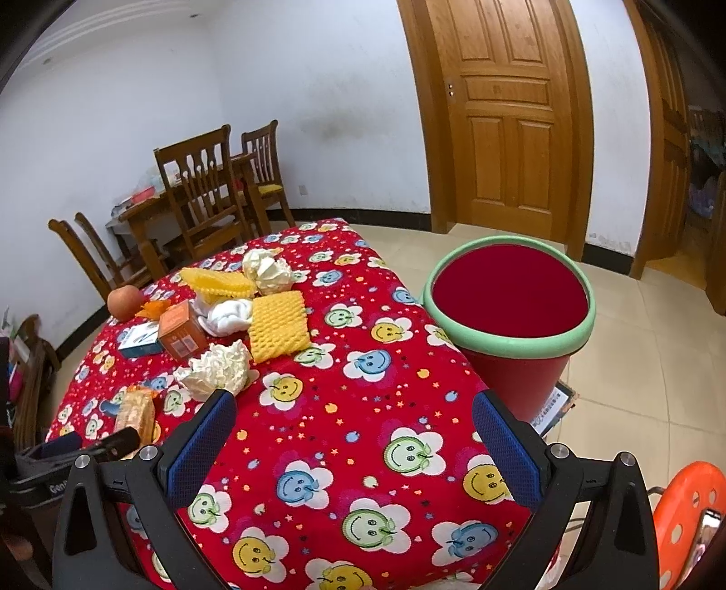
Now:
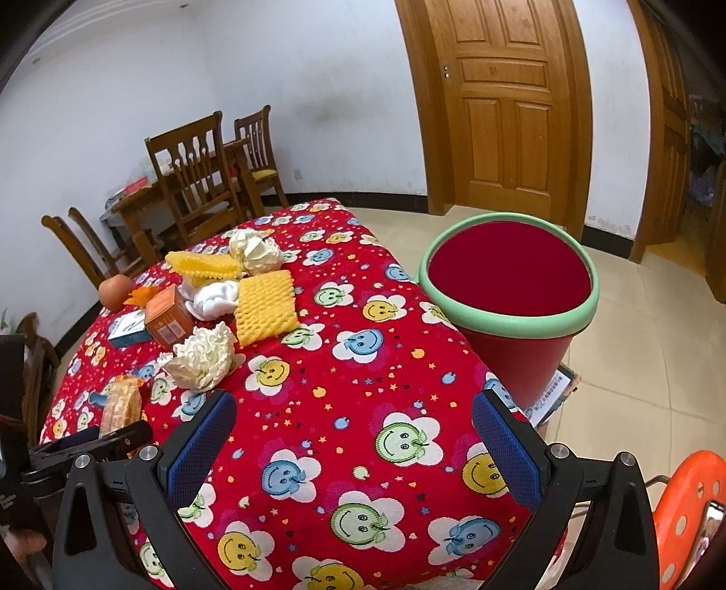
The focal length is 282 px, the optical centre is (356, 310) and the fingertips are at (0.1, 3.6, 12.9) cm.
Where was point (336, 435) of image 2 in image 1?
[347, 447]
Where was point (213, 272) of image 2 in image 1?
[228, 290]
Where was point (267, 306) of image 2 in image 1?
[281, 325]
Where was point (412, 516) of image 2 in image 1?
[417, 521]
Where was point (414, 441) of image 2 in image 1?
[419, 453]
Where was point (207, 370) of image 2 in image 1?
[224, 385]
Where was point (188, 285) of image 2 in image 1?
[201, 301]
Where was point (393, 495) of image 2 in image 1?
[400, 502]
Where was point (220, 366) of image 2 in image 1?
[237, 382]
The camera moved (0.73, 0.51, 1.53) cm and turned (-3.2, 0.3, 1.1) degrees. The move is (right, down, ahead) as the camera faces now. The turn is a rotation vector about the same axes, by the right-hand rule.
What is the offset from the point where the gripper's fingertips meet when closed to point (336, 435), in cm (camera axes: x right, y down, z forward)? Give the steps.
Match in image 1: (347, 447)
Lens distortion: too large to triangulate
Depth by eye ≈ 16.0 cm
Right of the camera ≈ -1.3 cm
Down from the camera ≈ 7.6 cm
Offset = (right, down, depth) - fingertips = (-1.3, 7.6, 16.0) - (0.1, 3.6, 12.9) = (-1.4, 4.0, 3.1) cm
If I closed now, would that point be between the fingertips? no
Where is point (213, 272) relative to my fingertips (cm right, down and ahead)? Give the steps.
Match in image 1: (228, 290)
Lens distortion: too large to triangulate
Depth by eye ≈ 25.8 cm
Right of the camera ≈ -14.5 cm
Down from the camera ≈ -3.9 cm
Offset = (right, down, depth) - fingertips = (-14.5, -3.9, 25.8) - (0.1, 3.6, 12.9) = (-14.6, -7.5, 12.9) cm
If I closed now, would that point be between the fingertips? no
